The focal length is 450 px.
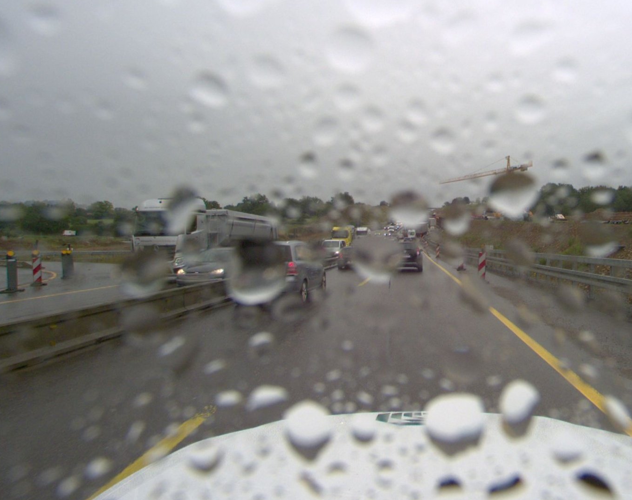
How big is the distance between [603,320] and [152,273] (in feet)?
56.5

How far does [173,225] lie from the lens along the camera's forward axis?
2237cm

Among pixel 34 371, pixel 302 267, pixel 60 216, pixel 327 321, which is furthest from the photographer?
pixel 60 216

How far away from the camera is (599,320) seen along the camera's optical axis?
26.1 feet

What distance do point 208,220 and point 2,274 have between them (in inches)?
311

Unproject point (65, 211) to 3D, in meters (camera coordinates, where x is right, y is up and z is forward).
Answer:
(-10.29, 1.66, 21.75)

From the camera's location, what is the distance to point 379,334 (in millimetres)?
7485

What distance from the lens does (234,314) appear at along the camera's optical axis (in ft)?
35.0

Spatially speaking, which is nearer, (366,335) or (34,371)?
(34,371)

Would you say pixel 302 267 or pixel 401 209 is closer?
pixel 302 267

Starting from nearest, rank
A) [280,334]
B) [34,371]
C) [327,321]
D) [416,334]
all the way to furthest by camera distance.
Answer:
[34,371] < [416,334] < [327,321] < [280,334]

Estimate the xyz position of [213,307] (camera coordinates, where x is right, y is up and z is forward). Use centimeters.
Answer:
(-233, -136, 1164)

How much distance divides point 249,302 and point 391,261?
43.1 feet

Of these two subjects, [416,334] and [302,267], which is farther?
[302,267]

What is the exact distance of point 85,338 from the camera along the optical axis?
7.68 m

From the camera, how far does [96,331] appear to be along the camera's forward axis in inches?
311

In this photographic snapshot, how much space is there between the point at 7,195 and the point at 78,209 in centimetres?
232

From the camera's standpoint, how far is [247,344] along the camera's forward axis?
10.7 meters

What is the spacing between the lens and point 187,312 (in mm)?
10823

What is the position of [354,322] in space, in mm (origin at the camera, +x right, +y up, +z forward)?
(802, -1371, 8755)

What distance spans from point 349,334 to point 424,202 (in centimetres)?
1830

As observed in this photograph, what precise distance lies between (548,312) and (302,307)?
219 inches

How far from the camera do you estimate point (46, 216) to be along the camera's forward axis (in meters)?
21.6
